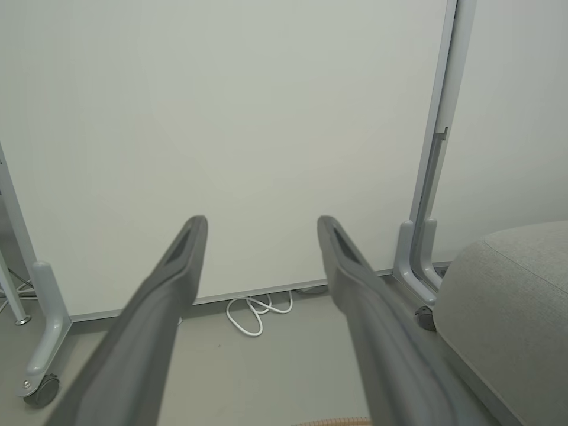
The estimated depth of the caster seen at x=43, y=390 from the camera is 56.9 cm.
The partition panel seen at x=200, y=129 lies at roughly 61.1 cm from the camera.
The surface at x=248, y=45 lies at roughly 57.0 cm from the camera.
